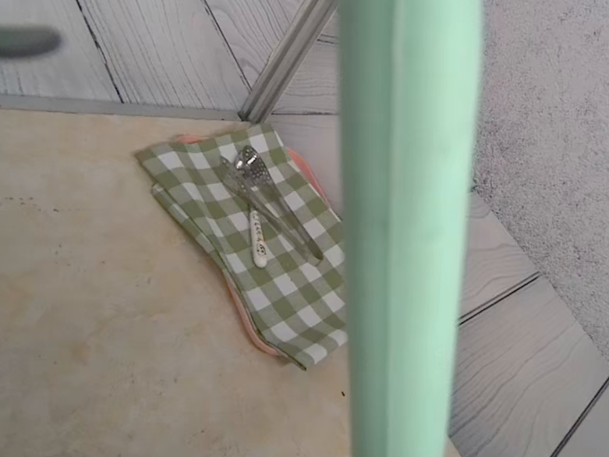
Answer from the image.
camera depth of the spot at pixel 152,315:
20.9 inches
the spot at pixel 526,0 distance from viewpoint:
22.0 inches
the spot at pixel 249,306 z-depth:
23.1 inches
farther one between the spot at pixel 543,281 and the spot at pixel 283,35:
the spot at pixel 283,35
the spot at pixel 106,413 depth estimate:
18.0 inches
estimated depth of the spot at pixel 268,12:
28.6 inches
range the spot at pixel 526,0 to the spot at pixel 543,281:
12.1 inches
